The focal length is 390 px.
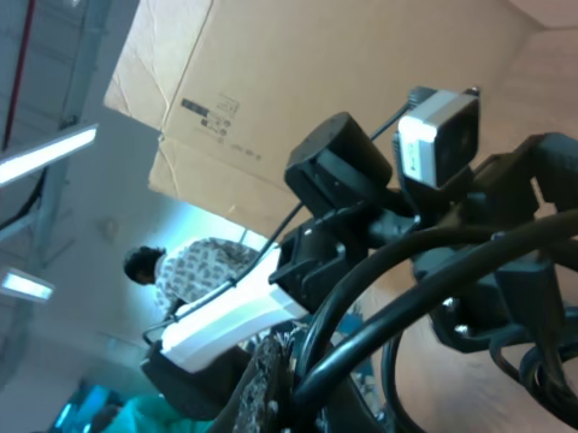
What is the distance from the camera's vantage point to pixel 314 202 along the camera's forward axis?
1.026 ft

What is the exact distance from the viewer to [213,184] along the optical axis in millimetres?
1022

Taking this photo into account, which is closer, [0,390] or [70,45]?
[70,45]

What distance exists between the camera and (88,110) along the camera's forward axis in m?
3.46

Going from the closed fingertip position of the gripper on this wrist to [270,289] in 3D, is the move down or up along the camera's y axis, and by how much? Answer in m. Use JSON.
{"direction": "down", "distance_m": 0.031}

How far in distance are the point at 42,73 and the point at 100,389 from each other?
10.110 ft

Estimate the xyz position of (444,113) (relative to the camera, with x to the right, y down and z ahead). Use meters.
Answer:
(0.083, -0.054, 0.201)

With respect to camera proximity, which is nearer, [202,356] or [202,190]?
[202,356]

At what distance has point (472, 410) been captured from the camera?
1.826ft

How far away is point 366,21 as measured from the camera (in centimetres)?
85.6

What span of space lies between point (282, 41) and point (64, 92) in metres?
3.05

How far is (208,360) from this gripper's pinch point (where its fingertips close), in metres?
0.37

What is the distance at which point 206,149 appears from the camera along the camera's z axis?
98.9cm

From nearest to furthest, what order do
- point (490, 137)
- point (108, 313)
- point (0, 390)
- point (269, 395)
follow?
point (269, 395)
point (490, 137)
point (108, 313)
point (0, 390)

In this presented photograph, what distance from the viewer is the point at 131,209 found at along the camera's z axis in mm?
3715

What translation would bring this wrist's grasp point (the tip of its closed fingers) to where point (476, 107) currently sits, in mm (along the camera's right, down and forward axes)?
(97, -94, 112)

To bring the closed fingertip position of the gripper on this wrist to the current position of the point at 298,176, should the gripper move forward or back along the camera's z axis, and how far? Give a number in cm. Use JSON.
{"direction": "forward", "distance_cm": 20.3}

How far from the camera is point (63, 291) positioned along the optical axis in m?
3.98

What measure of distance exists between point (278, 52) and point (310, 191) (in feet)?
2.27

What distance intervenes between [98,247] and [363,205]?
401.9 centimetres

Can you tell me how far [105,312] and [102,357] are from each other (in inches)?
21.52

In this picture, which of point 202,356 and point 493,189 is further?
point 202,356

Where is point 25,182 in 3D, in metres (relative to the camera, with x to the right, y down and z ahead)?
(-2.284, -0.300, 3.503)

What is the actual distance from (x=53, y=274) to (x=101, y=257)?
523 mm

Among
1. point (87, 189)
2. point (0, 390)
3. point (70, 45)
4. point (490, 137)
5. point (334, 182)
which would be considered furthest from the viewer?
point (0, 390)

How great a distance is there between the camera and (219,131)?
3.186 feet

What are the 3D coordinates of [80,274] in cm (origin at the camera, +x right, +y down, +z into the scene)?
(-203.6, 57.1, 392.3)
